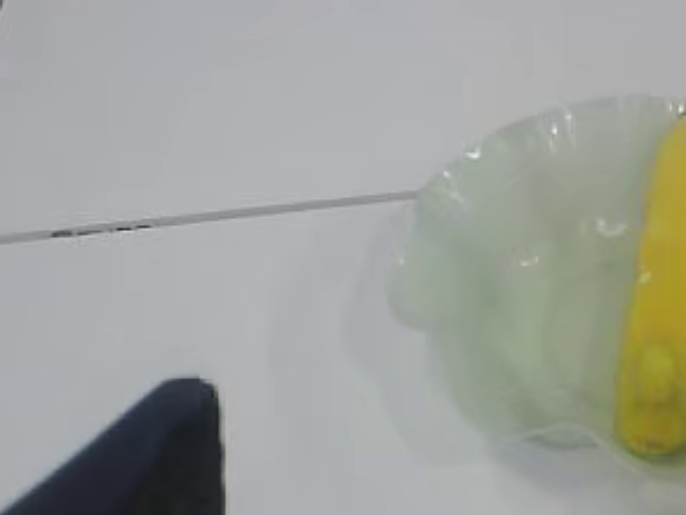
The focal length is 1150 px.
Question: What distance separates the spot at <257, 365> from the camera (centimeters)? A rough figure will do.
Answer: 55 cm

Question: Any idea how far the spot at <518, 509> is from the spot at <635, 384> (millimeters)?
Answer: 89 mm

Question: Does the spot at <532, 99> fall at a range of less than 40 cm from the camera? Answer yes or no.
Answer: No

